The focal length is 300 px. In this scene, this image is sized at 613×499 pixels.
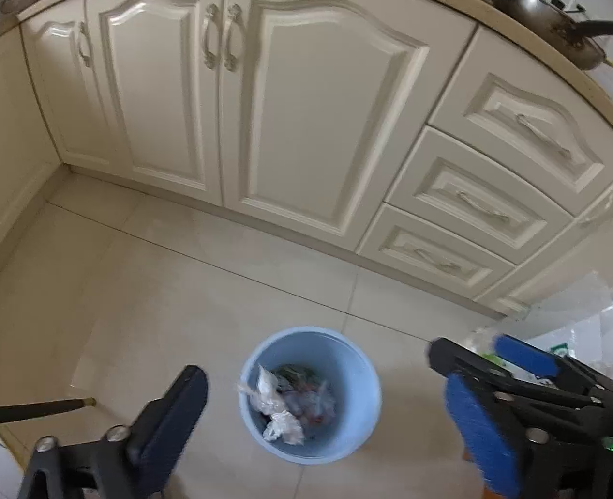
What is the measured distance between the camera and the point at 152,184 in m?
0.854

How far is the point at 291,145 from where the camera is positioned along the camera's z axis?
0.629 metres

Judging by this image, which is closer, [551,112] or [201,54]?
[551,112]

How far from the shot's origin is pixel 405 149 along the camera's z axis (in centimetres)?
55.8

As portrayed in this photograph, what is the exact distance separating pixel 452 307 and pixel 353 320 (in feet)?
1.183

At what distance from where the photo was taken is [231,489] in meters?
0.557

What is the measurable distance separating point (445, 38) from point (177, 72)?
503 millimetres

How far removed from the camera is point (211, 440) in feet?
2.018

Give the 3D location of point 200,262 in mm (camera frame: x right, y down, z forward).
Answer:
(-308, 33, 852)

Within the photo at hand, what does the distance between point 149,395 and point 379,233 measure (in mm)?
724

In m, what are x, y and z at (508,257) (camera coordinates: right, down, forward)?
(0.532, 0.011, 0.690)

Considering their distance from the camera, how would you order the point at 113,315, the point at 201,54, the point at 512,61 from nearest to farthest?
the point at 512,61, the point at 201,54, the point at 113,315

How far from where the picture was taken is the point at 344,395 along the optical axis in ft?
2.109

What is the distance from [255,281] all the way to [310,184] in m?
0.318

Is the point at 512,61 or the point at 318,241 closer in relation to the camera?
the point at 512,61

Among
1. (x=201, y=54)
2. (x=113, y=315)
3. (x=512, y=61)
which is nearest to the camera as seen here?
(x=512, y=61)

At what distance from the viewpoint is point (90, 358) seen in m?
0.648

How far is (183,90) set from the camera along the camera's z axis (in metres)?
0.558

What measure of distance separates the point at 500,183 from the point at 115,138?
3.196ft

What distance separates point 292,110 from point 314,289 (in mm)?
502

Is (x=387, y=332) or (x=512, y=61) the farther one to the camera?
(x=387, y=332)

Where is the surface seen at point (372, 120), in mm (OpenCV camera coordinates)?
(119, -242, 529)

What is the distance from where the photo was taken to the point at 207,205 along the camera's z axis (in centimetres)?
90.6
